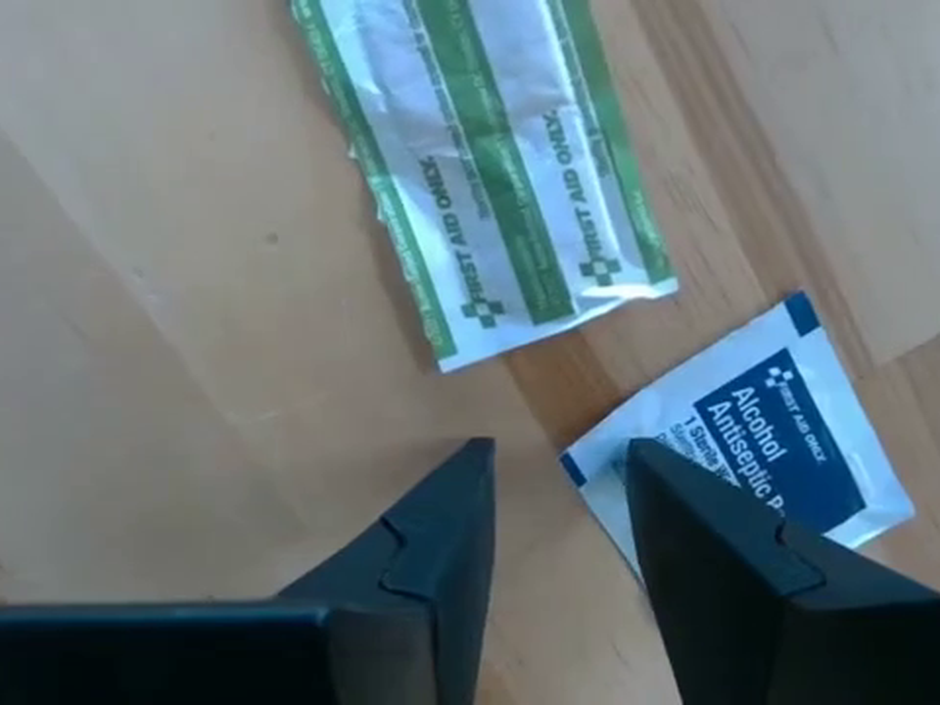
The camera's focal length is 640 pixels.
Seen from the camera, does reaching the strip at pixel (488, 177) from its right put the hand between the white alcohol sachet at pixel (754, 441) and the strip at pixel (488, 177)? Yes
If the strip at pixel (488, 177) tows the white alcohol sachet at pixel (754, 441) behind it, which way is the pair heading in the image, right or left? Left
